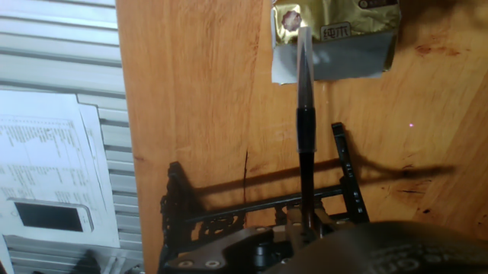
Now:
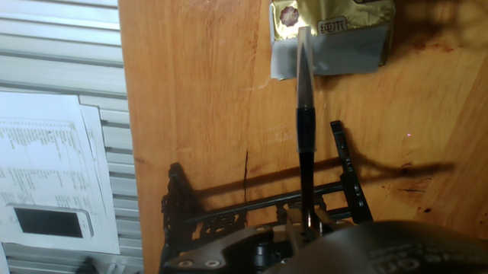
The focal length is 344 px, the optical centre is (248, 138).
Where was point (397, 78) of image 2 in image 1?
[401, 81]
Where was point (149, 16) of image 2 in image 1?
[147, 15]
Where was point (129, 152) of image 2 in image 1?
[128, 150]
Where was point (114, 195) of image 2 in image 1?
[114, 191]
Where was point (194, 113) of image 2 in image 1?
[193, 113]
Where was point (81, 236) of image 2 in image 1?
[81, 230]
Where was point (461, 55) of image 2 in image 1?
[467, 60]
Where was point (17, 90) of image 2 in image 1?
[15, 88]
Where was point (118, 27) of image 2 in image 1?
[116, 27]
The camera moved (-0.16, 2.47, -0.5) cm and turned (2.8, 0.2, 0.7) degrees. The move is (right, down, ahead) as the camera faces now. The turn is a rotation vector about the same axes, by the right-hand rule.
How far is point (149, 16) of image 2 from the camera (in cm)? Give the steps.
Match in image 1: (147, 15)
Lens distortion: small
With the camera's turn undone = (147, 15) rotated by (-2.8, -0.2, -0.7) degrees = (146, 35)
Disparity in y = 35 - 16 = 19 px
Pixels from centre = 35 - 138 = -103 px
Depth = (focal length * move down - pixels from centre * move ahead) / disparity = (344 * 2.47 - (-103) * (-0.5)) / 19 = (849.68 - 51.5) / 19 = 798.18 / 19 = 42.0 cm
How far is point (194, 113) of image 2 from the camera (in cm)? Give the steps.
Match in image 1: (193, 113)
Lens distortion: small
With the camera's turn undone = (193, 113) rotated by (-2.8, -0.2, -0.7) degrees = (192, 131)
Disparity in y = 131 - 113 = 18 px
Pixels from centre = 131 - 138 = -7 px
Depth = (focal length * move down - pixels from centre * move ahead) / disparity = (344 * 2.47 - (-7) * (-0.5)) / 18 = (849.68 - 3.5) / 18 = 846.18 / 18 = 47.0 cm
